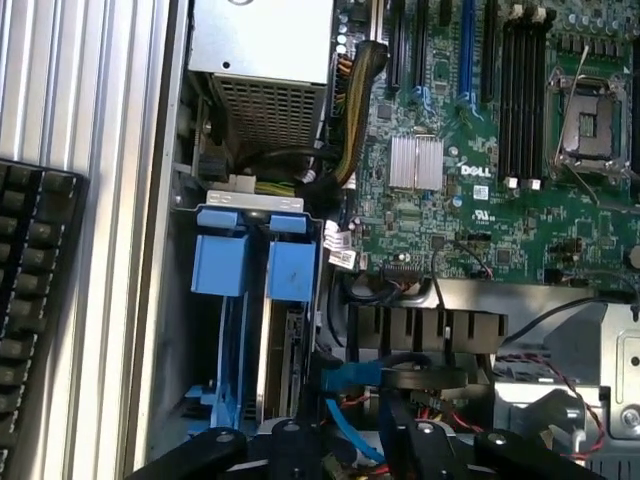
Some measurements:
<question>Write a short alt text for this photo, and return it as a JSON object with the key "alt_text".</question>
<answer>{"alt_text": "Looking down into an open computer case with a circuit board, bundled cables and blue plastic drive caddies, with dark gripper parts at the bottom edge."}</answer>
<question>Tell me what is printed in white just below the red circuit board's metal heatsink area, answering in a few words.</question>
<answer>The circuit board is green, not red; "DELL" is printed beside the heatsink.</answer>
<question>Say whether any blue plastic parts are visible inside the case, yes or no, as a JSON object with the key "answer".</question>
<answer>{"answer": "yes"}</answer>
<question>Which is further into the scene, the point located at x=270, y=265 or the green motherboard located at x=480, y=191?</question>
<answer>The green motherboard.</answer>
